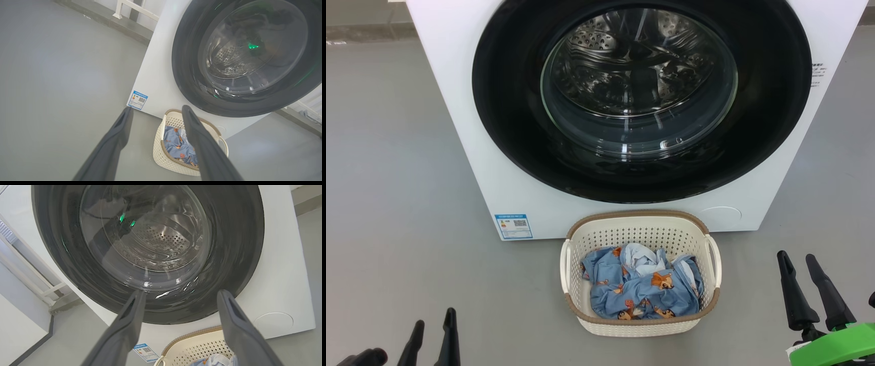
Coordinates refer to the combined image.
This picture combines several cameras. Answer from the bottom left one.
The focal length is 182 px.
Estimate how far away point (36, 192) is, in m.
0.34
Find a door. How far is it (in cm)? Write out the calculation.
Position in the image: (235, 225)
Edges: (38, 228), (263, 228)
Apparent size = 263 − 38 = 225 px
Physical size ≈ 44.8 cm
Distance from the camera = focal length × physical size ÷ apparent size = 182 × 44.8 ÷ 225 = 36.2 cm
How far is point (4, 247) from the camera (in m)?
1.08
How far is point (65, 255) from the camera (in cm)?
41.5
